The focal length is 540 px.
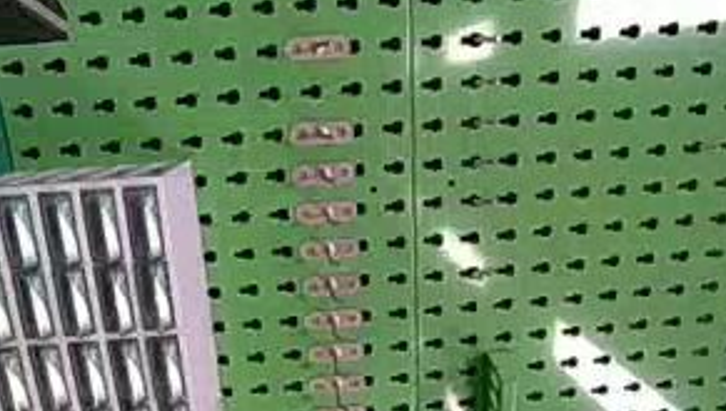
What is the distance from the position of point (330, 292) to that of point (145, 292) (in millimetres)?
256

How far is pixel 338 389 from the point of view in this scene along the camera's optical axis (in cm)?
74.3

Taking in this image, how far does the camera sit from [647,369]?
80.0 cm

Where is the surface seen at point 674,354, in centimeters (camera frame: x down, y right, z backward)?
(22.1, 45.6, -80.8)

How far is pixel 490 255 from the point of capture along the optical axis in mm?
732

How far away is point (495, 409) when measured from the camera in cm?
72.2

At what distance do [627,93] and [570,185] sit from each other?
132mm

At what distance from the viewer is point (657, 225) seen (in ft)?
2.477

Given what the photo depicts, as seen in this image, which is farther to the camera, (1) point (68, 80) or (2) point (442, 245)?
(2) point (442, 245)

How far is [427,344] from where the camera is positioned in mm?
759

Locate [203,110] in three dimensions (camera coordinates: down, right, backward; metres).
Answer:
(-0.114, -0.195, -0.646)

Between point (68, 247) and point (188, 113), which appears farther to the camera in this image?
point (188, 113)

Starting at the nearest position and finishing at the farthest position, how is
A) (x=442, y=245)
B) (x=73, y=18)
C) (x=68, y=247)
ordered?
1. (x=68, y=247)
2. (x=73, y=18)
3. (x=442, y=245)

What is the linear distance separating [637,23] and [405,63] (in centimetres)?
29.0

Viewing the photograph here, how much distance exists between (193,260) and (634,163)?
577 millimetres

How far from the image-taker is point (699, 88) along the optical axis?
72.2 cm

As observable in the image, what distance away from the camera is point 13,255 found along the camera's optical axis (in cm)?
50.4

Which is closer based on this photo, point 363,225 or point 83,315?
point 83,315

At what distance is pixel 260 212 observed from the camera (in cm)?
68.0

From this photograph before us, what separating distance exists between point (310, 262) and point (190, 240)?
16.3 cm

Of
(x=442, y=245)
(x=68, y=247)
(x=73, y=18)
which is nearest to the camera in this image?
(x=68, y=247)

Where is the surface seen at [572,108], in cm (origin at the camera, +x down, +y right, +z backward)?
(-12.1, 26.1, -70.6)

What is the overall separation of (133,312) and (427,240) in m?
0.387
